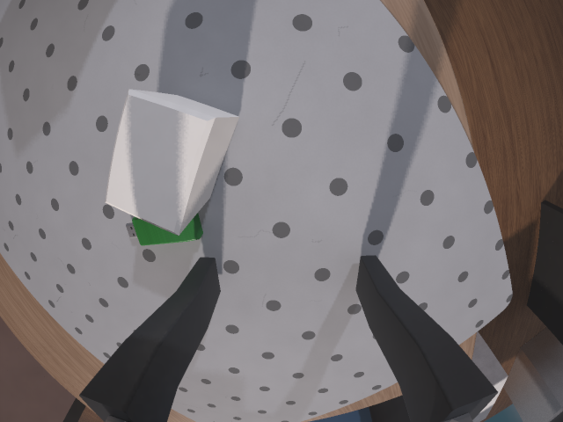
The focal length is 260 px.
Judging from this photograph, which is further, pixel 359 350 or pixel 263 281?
pixel 359 350

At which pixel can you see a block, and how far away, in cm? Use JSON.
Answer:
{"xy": [166, 157], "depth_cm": 6.7}

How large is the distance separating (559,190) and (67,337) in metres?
1.924

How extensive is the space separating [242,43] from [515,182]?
1.343m

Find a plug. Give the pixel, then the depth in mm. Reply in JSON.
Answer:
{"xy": [161, 236], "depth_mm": 113}

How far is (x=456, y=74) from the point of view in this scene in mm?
720

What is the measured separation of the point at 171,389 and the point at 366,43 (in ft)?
0.497

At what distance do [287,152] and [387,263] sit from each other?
3.02 inches

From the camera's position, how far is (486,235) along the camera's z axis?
121mm

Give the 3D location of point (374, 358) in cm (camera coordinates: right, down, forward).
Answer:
(6.6, 10.4, 15.5)

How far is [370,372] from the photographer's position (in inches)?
6.38

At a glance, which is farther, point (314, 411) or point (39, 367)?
point (39, 367)

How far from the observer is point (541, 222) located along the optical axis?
914mm

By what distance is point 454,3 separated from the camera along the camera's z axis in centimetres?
61.0

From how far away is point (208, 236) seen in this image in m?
0.122

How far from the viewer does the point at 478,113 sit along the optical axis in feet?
2.516

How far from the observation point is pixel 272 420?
0.634ft

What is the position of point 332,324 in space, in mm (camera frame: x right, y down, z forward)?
(30, 67, 142)

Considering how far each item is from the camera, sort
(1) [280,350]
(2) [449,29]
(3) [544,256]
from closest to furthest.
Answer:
(1) [280,350]
(2) [449,29]
(3) [544,256]
